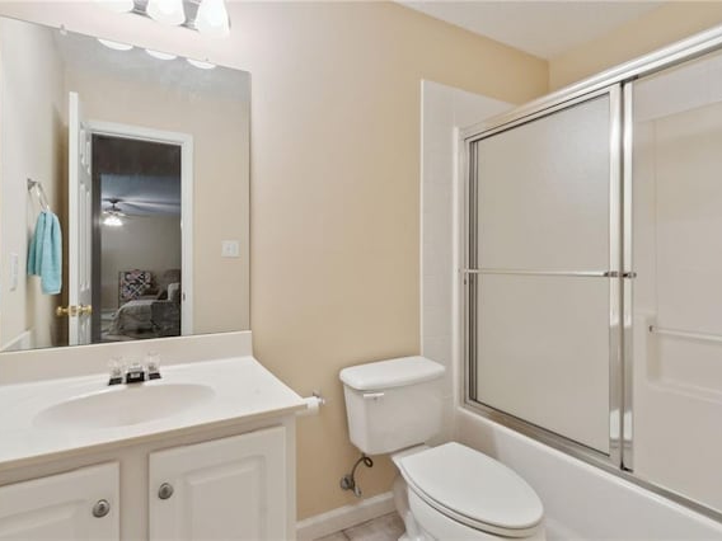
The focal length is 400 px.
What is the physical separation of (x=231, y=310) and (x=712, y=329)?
210cm

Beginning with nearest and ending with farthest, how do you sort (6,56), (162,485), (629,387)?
(162,485), (6,56), (629,387)

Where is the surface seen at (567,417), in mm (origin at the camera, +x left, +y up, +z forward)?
(-872, -622, 1730)

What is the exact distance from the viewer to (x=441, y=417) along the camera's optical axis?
1805 millimetres

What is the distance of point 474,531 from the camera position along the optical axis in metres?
1.19

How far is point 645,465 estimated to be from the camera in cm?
154

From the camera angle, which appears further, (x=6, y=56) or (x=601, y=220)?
(x=601, y=220)

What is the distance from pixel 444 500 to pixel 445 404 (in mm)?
779

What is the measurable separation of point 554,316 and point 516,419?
0.51m

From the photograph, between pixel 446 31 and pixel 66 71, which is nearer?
pixel 66 71

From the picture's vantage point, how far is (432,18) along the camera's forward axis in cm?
197

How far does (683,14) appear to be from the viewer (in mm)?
1868

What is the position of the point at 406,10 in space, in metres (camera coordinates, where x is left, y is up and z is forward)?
(-0.21, 1.23, 1.90)

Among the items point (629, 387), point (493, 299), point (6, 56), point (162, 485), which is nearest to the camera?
point (162, 485)

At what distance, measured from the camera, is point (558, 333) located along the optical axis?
179 centimetres

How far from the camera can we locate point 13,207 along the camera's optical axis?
117 cm

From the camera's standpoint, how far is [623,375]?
153 centimetres

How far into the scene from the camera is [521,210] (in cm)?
188

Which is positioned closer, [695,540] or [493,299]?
[695,540]

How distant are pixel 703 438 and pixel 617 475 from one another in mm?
738

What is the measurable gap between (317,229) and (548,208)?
1.02 meters

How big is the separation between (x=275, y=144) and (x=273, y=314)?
0.68 meters

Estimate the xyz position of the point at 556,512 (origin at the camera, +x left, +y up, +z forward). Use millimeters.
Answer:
(-770, -959, 1614)
